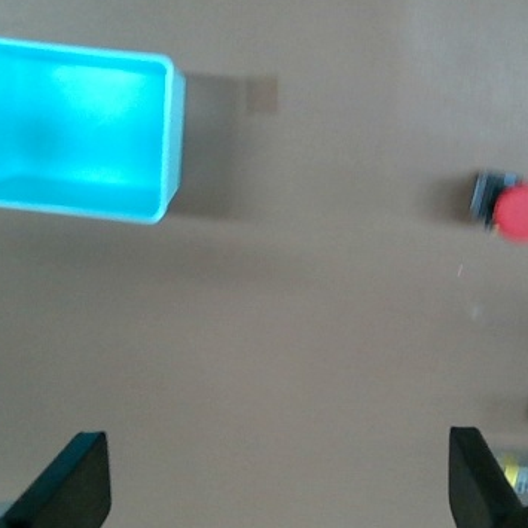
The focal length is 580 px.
The separation between the fingertips and the red button measures 27 cm.
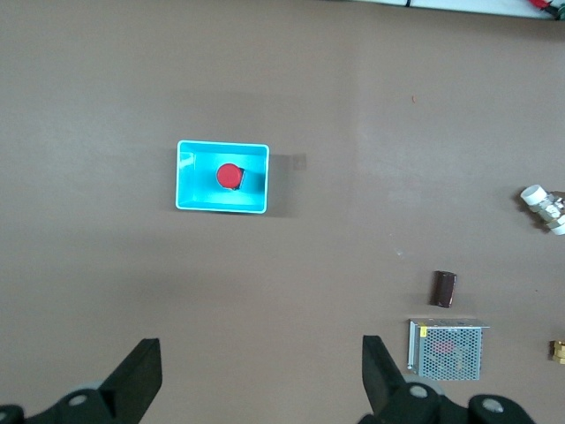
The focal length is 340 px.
The separation between the fingertips and the red button measures 39 cm.
